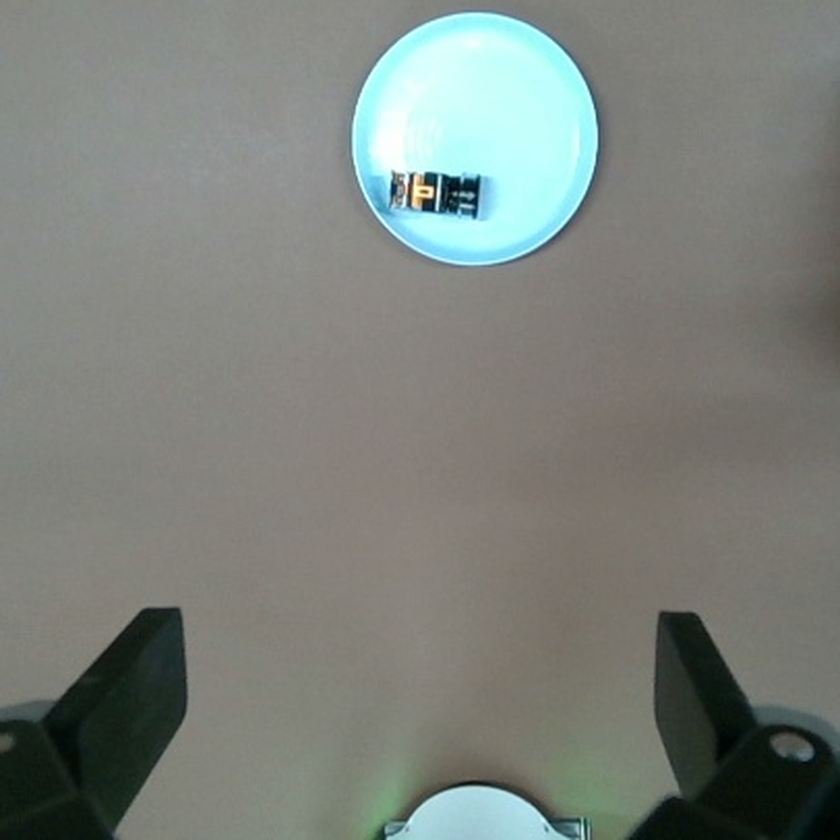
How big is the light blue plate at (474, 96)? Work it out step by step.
Physical size ≈ 18.5 cm
Edges: (474, 13), (474, 263)
Size in the image = 263 - 13 = 250 px
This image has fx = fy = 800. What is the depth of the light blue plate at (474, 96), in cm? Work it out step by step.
Depth = focal length × physical size / size in the image = 800 × 18.5 / 250 = 59.2 cm
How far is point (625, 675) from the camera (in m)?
0.692
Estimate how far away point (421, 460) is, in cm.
67.0
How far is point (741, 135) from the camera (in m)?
0.607
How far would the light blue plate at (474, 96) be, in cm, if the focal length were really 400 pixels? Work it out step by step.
Depth = focal length × physical size / size in the image = 400 × 18.5 / 250 = 29.6 cm
